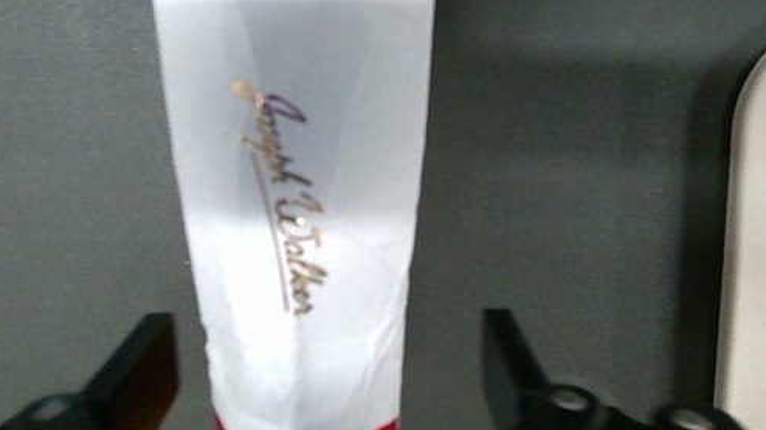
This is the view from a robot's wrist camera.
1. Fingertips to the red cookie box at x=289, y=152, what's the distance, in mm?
It's 94 millimetres.
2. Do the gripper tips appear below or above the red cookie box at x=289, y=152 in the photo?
The gripper tips appear below the red cookie box at x=289, y=152 in the photo.
